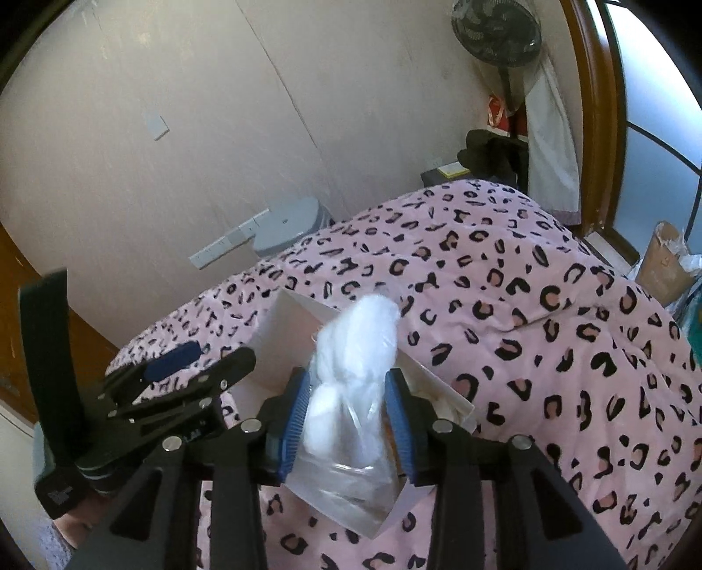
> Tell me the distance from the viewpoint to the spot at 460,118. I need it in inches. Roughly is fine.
It's about 38 inches away.
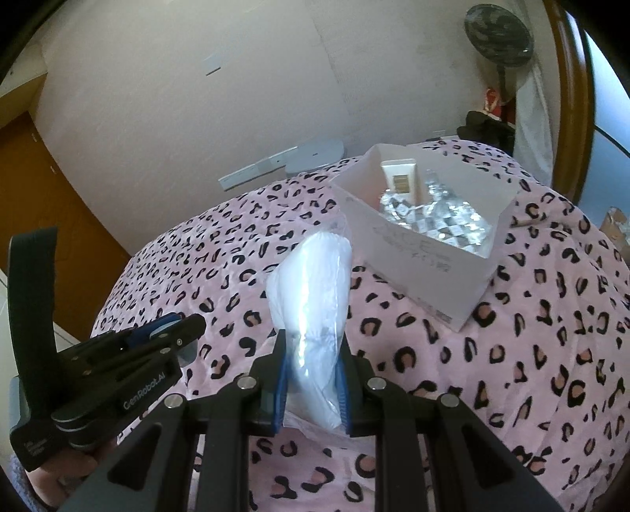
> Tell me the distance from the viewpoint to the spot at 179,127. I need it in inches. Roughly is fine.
It's about 40 inches away.
